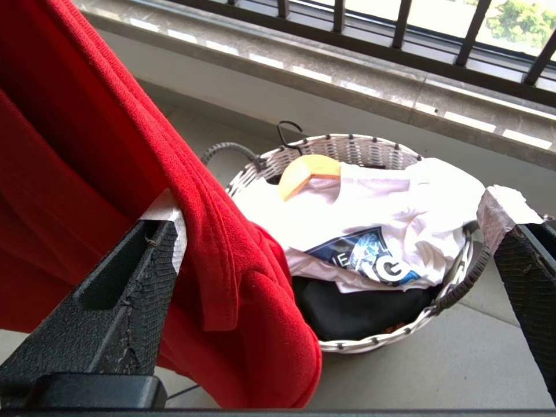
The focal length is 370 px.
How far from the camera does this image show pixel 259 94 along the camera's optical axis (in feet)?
3.058

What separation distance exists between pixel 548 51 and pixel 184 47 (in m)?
0.762

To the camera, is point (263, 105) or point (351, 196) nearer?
point (351, 196)

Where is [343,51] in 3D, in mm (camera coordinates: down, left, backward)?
(-346, -146, -821)

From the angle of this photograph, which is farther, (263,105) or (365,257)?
(263,105)

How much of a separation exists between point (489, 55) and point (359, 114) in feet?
0.908

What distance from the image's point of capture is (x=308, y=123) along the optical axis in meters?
0.927

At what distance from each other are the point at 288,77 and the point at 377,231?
44.7 centimetres

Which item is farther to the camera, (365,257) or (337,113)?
(337,113)

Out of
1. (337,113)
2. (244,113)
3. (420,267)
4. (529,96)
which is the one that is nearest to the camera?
(420,267)

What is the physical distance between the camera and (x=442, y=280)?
0.517 m

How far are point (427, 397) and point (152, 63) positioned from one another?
1051 millimetres

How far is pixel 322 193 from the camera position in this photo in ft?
2.044

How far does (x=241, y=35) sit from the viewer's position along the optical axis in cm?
89.7

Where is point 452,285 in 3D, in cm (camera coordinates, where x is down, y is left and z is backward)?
(10.3, -23.2, -48.2)

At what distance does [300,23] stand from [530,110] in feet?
1.649

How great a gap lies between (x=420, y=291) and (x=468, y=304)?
1.305 feet

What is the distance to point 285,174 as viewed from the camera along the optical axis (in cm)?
61.6

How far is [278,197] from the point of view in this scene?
1.966ft

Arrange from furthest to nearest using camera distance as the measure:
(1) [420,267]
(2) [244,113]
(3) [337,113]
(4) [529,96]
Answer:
(2) [244,113] > (3) [337,113] > (4) [529,96] > (1) [420,267]

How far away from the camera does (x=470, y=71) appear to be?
69.3 centimetres

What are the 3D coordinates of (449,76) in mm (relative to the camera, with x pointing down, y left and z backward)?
(-262, -340, -721)

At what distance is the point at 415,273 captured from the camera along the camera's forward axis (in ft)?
1.649
